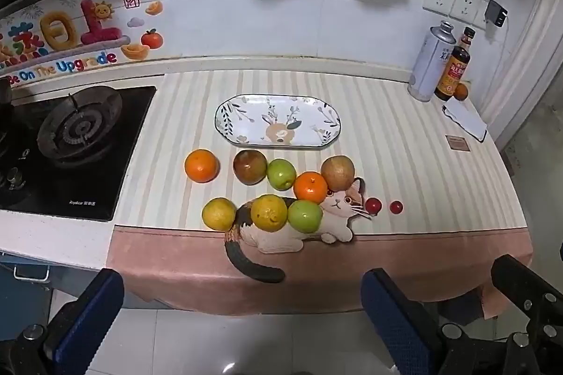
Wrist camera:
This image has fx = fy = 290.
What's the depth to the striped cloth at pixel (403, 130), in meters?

I'd estimate 0.628m.

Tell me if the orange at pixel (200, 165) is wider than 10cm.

No

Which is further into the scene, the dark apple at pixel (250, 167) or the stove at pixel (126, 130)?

The stove.

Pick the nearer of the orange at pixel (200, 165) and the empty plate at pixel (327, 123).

Going with the orange.

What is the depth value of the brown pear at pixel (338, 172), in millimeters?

512mm from the camera.

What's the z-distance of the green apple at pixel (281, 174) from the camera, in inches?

It's about 20.4in away.

